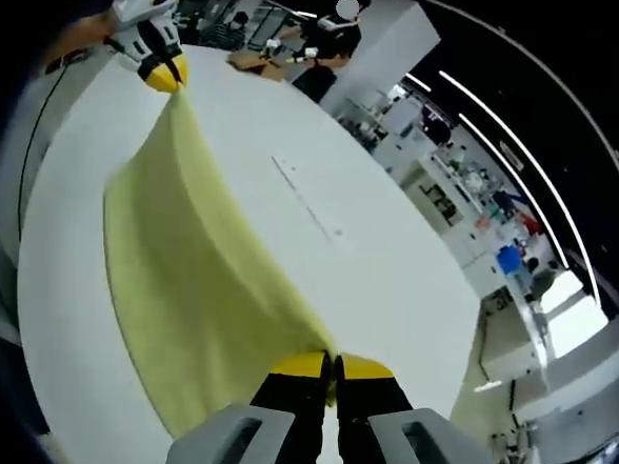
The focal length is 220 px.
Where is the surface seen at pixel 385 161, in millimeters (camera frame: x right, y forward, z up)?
(803, 2222, 770)

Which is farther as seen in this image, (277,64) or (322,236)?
(277,64)

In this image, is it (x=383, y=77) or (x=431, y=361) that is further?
(x=383, y=77)

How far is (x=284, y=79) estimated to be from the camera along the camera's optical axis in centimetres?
125.3

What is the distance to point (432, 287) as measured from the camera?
21.30 inches

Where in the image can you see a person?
[322, 53]

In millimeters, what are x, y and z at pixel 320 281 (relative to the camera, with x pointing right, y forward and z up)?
(18, 359, -81)

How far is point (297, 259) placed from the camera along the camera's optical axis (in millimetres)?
365

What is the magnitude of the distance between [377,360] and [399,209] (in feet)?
1.860

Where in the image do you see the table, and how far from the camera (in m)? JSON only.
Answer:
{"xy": [380, 284], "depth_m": 0.431}

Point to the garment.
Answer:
(191, 284)

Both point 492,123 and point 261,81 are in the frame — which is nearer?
point 261,81

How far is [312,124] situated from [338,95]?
2.132m

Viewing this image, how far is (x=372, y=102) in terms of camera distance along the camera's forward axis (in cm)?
231.9

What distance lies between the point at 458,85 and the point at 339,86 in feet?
12.300

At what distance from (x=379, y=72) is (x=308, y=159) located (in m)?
2.921

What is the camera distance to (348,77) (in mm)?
2312

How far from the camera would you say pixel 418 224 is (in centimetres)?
77.4

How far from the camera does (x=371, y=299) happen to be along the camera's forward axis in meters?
0.390

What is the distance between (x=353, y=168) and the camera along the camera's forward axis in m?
0.749
